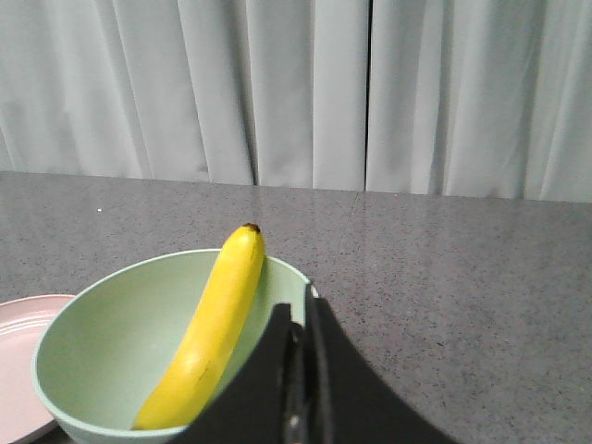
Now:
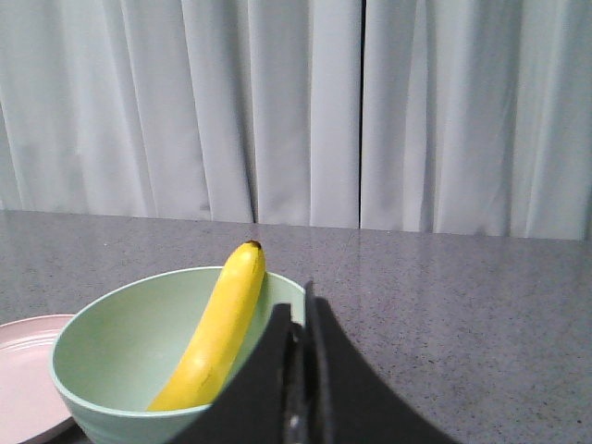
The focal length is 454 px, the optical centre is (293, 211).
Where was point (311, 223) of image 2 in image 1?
[314, 185]
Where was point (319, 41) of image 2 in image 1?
out of view
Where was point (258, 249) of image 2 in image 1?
[256, 233]
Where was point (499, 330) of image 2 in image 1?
[511, 308]
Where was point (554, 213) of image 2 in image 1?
[572, 175]
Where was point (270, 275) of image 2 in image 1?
[270, 259]
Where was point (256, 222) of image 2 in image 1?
[257, 184]
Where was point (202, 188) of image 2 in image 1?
[198, 148]
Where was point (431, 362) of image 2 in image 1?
[440, 344]
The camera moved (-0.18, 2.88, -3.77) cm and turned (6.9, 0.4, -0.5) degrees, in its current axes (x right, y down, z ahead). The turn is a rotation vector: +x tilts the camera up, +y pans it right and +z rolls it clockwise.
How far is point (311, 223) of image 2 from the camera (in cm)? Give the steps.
Match in image 1: (314, 185)
Lens distortion: small
With the camera's turn undone = (314, 185) rotated by (-6.9, -0.4, 0.5) degrees = (311, 240)
Shift in y = 240 - 223 = 17 px
Pixels from centre = 240 - 211 = 29 px
Depth = (focal length * move down - pixels from centre * move ahead) / shift = (454 * 2.88 - 29 * (-3.77)) / 17 = (1307.52 - (-109.33)) / 17 = 1416.85 / 17 = 83.3 cm
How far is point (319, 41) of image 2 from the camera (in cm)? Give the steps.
Match in image 1: out of view, so can't triangulate
Estimated depth: about 72.6 cm
